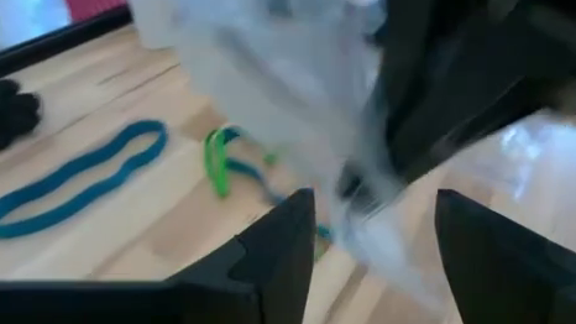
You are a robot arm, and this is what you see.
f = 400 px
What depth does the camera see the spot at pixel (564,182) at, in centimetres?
Close to 34.3 cm.

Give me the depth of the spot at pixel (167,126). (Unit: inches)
Roughly 16.7 in from the viewpoint.

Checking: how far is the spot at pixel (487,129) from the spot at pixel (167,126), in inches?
Roughly 13.9 in in a straight line.

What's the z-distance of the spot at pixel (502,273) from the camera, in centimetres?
About 7.1 cm.

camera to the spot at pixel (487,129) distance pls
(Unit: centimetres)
Approximately 13.0 cm.

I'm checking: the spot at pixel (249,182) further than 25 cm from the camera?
Yes.

